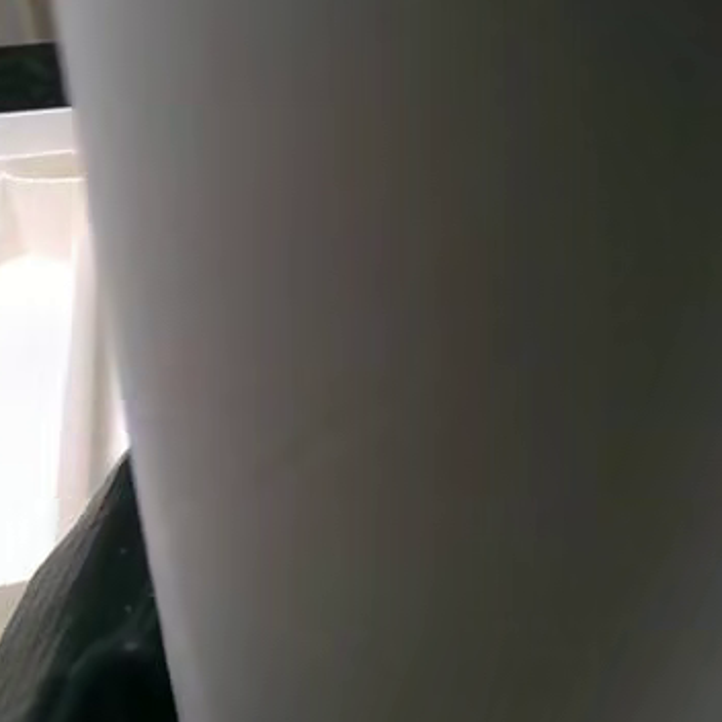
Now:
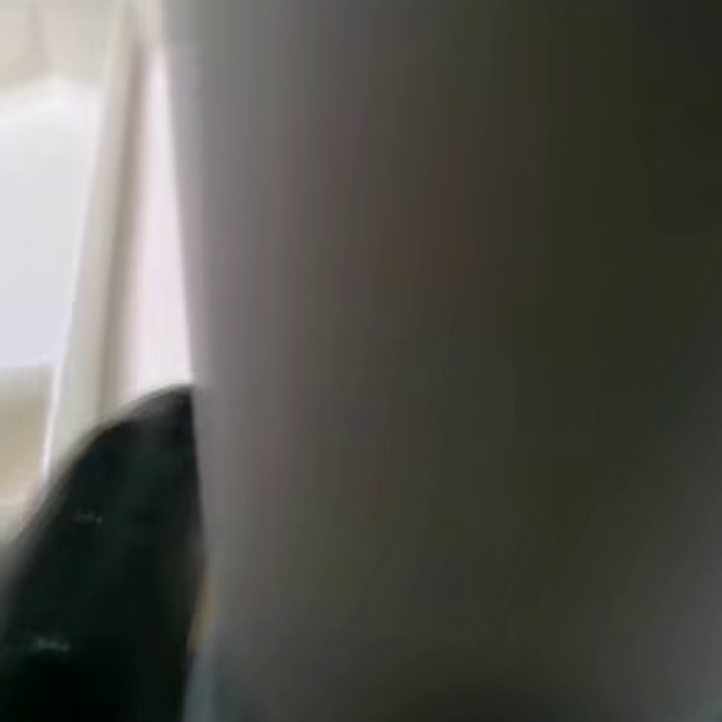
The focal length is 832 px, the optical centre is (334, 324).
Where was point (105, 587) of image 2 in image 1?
out of view
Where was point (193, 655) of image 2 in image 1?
out of view
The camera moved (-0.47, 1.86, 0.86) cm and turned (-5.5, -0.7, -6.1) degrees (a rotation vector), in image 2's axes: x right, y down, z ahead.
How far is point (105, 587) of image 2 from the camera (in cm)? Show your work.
Match in image 1: out of view, so can't triangulate
Depth by eye ≈ 6.4 cm
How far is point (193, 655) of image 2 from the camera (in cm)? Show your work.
Match in image 1: out of view, so can't triangulate
Depth by eye ≈ 6.5 cm
